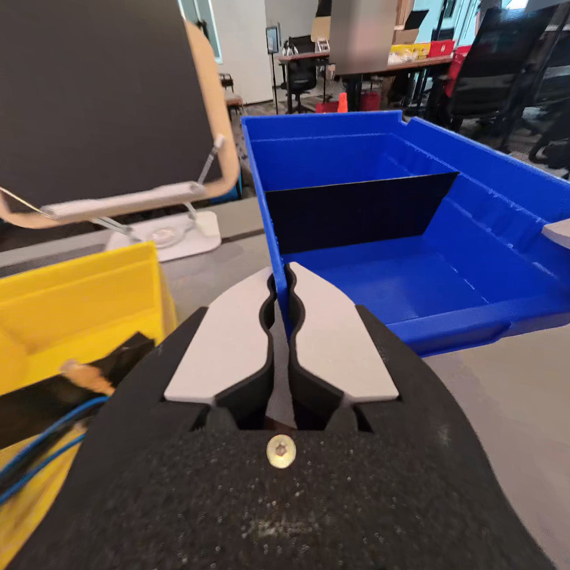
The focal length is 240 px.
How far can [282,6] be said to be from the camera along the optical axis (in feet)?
15.95

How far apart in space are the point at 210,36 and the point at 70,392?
1816 mm

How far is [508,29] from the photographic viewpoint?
5.650 feet

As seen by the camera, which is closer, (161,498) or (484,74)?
(161,498)

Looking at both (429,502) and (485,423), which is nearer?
(429,502)

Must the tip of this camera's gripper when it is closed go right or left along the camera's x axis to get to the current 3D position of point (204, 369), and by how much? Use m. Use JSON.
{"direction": "left", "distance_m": 0.022}

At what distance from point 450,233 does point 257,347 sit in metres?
0.26

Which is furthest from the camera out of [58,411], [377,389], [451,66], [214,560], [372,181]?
[451,66]

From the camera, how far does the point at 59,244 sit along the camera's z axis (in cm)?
51.9

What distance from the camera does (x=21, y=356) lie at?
0.999 feet

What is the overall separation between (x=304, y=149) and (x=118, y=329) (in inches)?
14.08

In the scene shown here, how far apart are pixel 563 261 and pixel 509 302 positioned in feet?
0.21

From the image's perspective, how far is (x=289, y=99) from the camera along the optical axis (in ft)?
12.12

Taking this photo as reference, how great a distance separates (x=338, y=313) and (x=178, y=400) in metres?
0.06

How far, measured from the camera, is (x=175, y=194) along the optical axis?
34.9cm

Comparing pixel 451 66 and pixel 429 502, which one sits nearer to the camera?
pixel 429 502

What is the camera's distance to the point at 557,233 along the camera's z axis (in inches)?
6.07

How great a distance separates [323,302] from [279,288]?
0.03 meters

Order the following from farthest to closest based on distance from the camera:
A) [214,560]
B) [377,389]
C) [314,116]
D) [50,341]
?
[50,341], [314,116], [377,389], [214,560]

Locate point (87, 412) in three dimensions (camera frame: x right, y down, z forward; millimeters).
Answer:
(-203, 132, 247)

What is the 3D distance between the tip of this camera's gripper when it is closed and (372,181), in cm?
13.7

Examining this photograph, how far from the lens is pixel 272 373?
0.07 m

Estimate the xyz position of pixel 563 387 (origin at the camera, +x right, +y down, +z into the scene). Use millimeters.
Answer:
(285, 105, 245)

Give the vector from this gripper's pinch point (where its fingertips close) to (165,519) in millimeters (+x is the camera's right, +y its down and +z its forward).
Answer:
(-19, 49, -103)

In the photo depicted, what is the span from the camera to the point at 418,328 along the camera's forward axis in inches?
5.31

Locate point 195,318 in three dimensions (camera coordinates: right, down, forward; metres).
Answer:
(-0.033, 0.012, 0.089)

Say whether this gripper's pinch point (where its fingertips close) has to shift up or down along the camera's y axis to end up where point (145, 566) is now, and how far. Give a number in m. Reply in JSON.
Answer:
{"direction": "down", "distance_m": 0.052}
